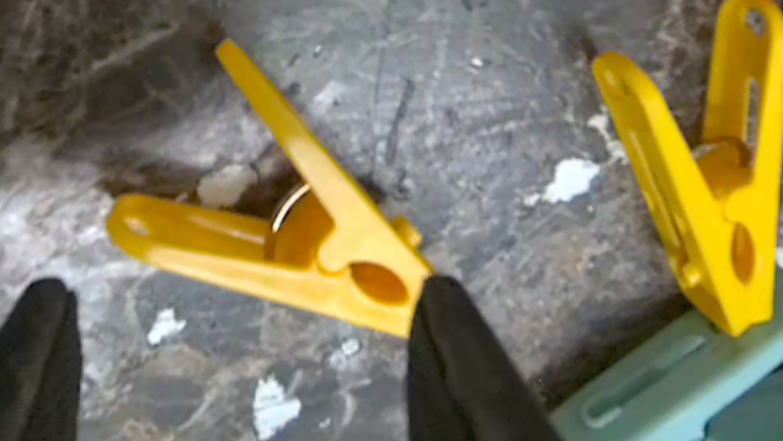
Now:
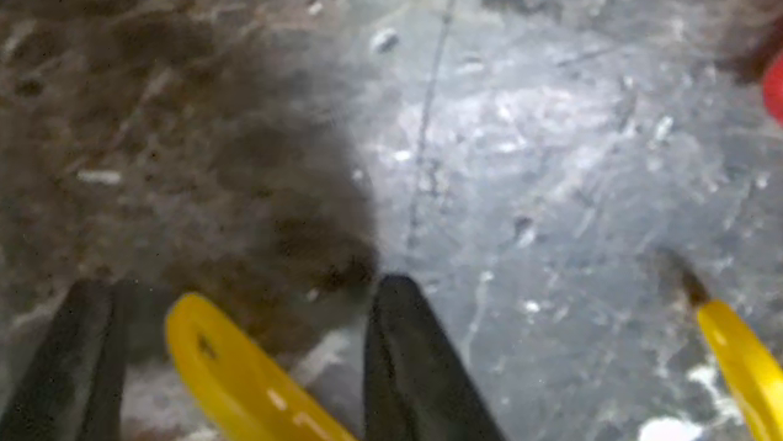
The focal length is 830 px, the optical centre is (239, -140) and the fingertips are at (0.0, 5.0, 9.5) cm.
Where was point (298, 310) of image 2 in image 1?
[307, 60]
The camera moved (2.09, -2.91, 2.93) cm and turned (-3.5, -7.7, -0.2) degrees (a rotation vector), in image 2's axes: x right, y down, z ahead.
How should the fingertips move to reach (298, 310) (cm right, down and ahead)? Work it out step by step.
In image 1: (307, 60)
Lens distortion: small
With the camera's turn undone = (307, 60) rotated by (3.5, 7.7, 0.2) degrees = (419, 11)
Parallax in y = 11 - 310 = -299 px
Pixels from centre = 11 - (-140) = 151 px
Depth = (focal length × move down - pixels from centre × move ahead) / parallax = (830 × (-2.91) - 151 × 2.93) / (-299) = (-2415.3 - 442.43) / (-299) = -2857.73 / (-299) = 9.6 cm
Right of the camera ≈ 0.7 cm
Down from the camera ≈ 4.9 cm
From the fingertips = (right, down, depth) - fingertips = (0.7, 4.9, 9.6) - (0.0, 5.0, 9.5) = (0.7, -0.1, 0.1) cm
Between the fingers? yes
